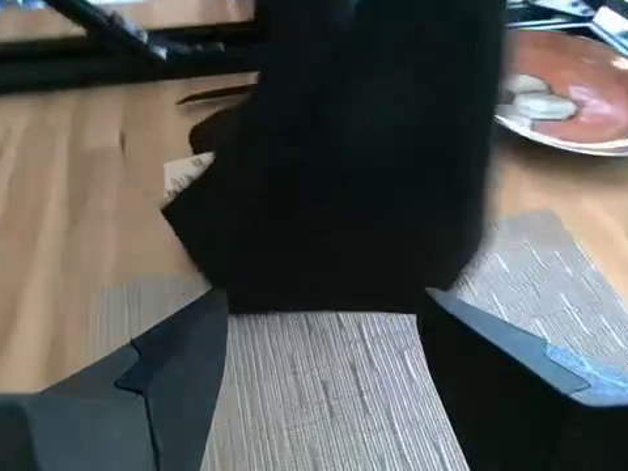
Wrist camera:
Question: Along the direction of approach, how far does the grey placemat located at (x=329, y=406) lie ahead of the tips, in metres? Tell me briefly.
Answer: 0.103 m in the pointing direction.

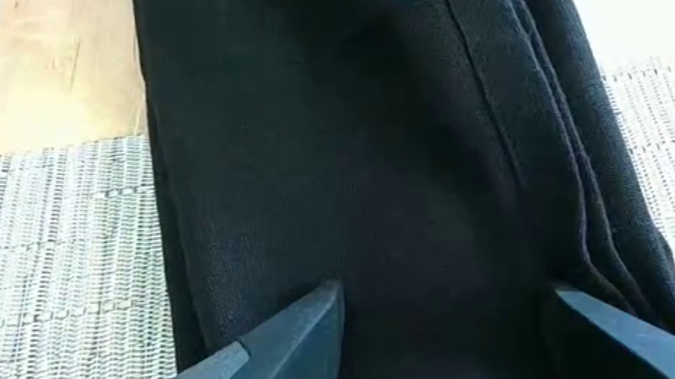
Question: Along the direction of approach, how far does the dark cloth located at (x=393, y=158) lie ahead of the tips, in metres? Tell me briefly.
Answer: 0.023 m in the pointing direction.

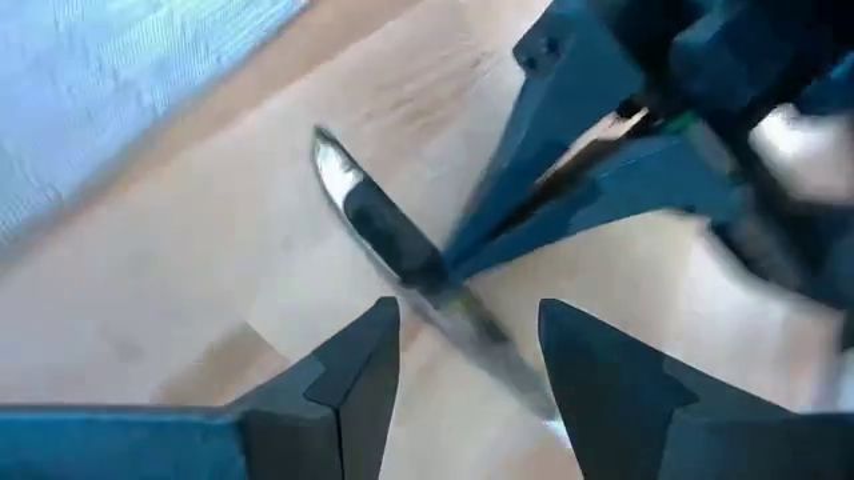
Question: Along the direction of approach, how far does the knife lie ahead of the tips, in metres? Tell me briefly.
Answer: 0.040 m in the pointing direction.

